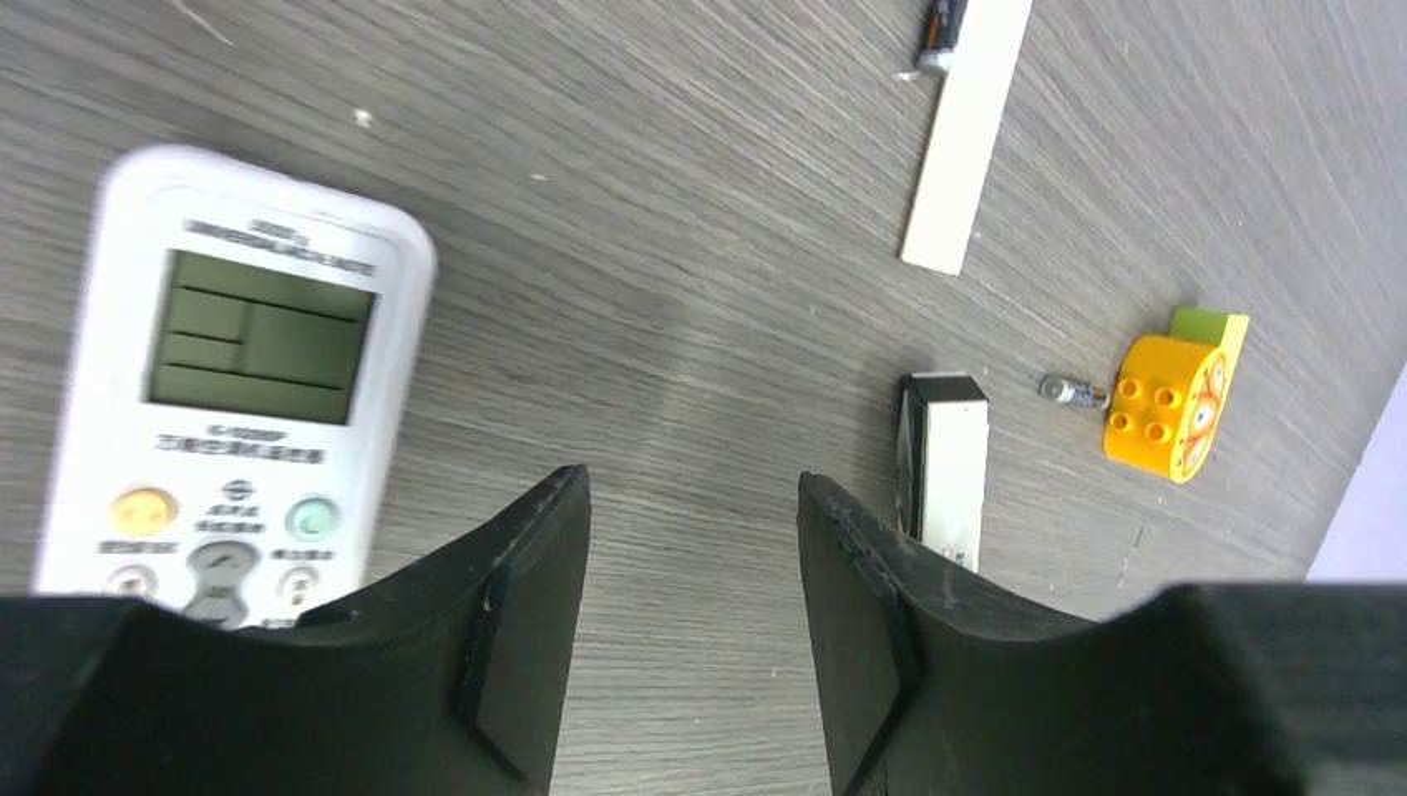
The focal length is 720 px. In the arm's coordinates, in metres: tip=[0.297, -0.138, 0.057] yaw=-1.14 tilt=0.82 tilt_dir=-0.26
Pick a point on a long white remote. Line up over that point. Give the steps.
Long white remote: pixel (261, 274)
Where the gripper would land: (591, 432)
Gap right in the picture ≈ -0.069 m
Gap up in the picture ≈ 0.046 m
Picture right, in the arm's axes = (cos(yaw), sin(yaw)) = (cos(-1.14), sin(-1.14)) = (0.418, -0.909)
Picture up, in the arm's axes = (-sin(yaw), cos(yaw)) = (0.909, 0.418)
Move = gap right · picture right + gap up · picture up = -0.069 · (0.418, -0.909) + 0.046 · (0.909, 0.418) = (0.013, 0.082) m
Target = tip + move = (0.297, -0.138) + (0.013, 0.082) = (0.310, -0.056) m
Distance to move = √(0.013² + 0.082²) = 0.083 m
Lined up already (within 0.02 m)? 0.083 ≥ 0.02, so no
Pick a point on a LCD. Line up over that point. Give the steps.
LCD: pixel (261, 344)
Where the gripper would land: (591, 432)
Gap right in the picture ≈ -0.071 m
Gap up in the picture ≈ 0.034 m
Picture right, in the arm's axes = (cos(yaw), sin(yaw)) = (cos(-1.14), sin(-1.14)) = (0.418, -0.909)
Picture up, in the arm's axes = (-sin(yaw), cos(yaw)) = (0.909, 0.418)
Move = gap right · picture right + gap up · picture up = -0.071 · (0.418, -0.909) + 0.034 · (0.909, 0.418) = (0.001, 0.079) m
Target = tip + move = (0.297, -0.138) + (0.001, 0.079) = (0.298, -0.059) m
Distance to move = √(0.001² + 0.079²) = 0.079 m
Lined up already (within 0.02 m)? 0.079 ≥ 0.02, so no
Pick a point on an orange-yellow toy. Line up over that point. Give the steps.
Orange-yellow toy: pixel (1175, 373)
Where the gripper would land: (591, 432)
Gap right in the picture ≈ 0.272 m
Gap up in the picture ≈ -0.015 m (as if seen from straight overhead; perspective puts the point's pixel above the landing spot)
Picture right, in the arm's axes = (cos(yaw), sin(yaw)) = (cos(-1.14), sin(-1.14)) = (0.418, -0.909)
Picture up, in the arm's axes = (-sin(yaw), cos(yaw)) = (0.909, 0.418)
Move = gap right · picture right + gap up · picture up = 0.272 · (0.418, -0.909) + (-0.015) · (0.909, 0.418) = (0.100, -0.254) m
Target = tip + move = (0.297, -0.138) + (0.100, -0.254) = (0.397, -0.392) m
Distance to move = √(0.100² + (-0.254)²) = 0.273 m
Lined up already (within 0.02 m)? 0.273 ≥ 0.02, so no
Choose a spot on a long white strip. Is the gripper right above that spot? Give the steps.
Long white strip: pixel (954, 191)
Where the gripper would land: (591, 432)
Gap right in the picture ≈ 0.130 m
Gap up in the picture ≈ 0.061 m
Picture right, in the arm's axes = (cos(yaw), sin(yaw)) = (cos(-1.14), sin(-1.14)) = (0.418, -0.909)
Picture up, in the arm's axes = (-sin(yaw), cos(yaw)) = (0.909, 0.418)
Move = gap right · picture right + gap up · picture up = 0.130 · (0.418, -0.909) + 0.061 · (0.909, 0.418) = (0.110, -0.093) m
Target = tip + move = (0.297, -0.138) + (0.110, -0.093) = (0.407, -0.231) m
Distance to move = √(0.110² + (-0.093)²) = 0.144 m
Lined up (within 0.02 m)? 0.144 ≥ 0.02, so no
